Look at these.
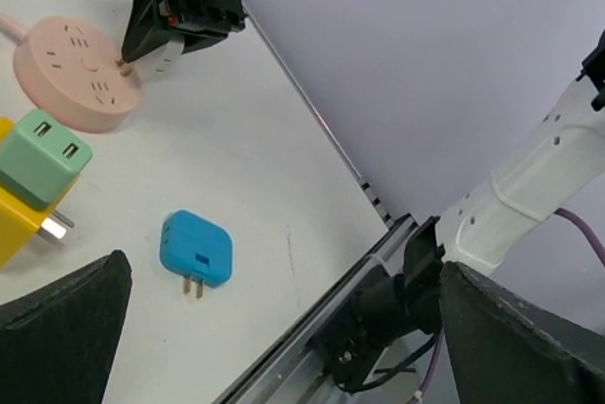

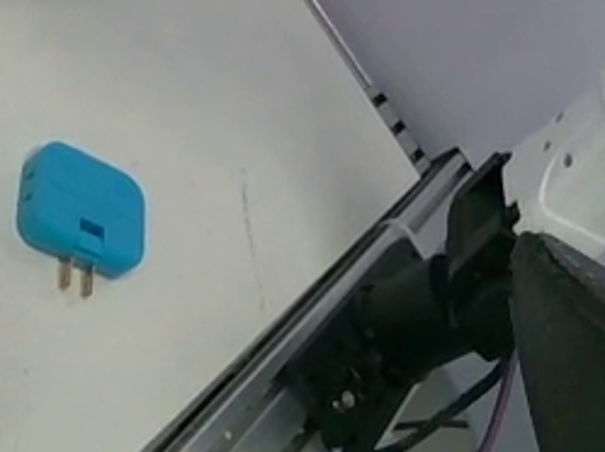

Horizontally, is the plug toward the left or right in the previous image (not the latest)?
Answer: left
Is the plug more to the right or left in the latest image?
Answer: left
